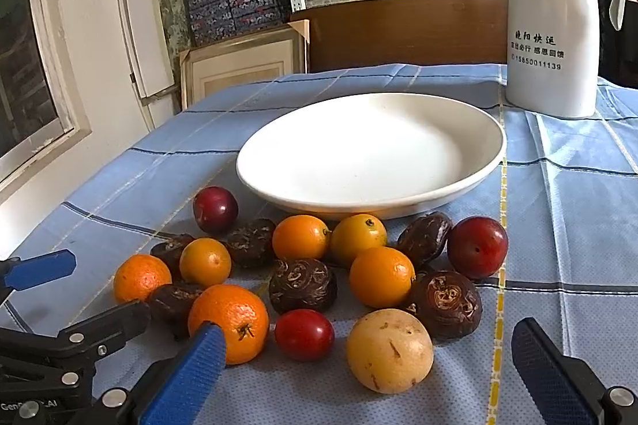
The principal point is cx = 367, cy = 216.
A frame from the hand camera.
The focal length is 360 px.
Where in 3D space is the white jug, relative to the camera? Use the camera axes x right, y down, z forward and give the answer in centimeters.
(23.3, -23.9, 36.8)
